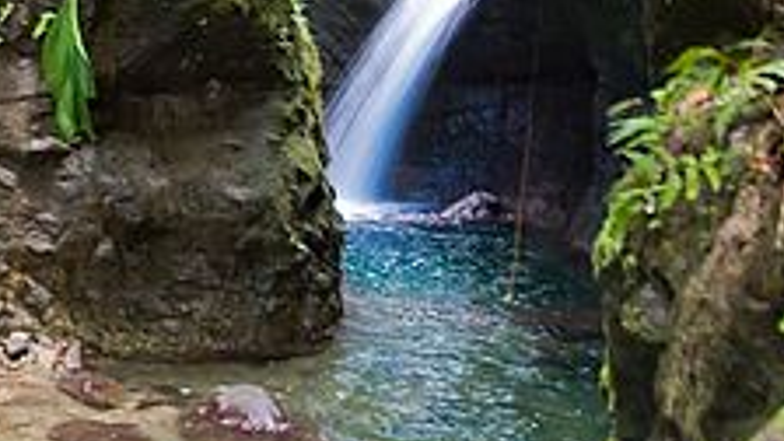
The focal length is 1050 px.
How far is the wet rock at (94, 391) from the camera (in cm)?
356.2
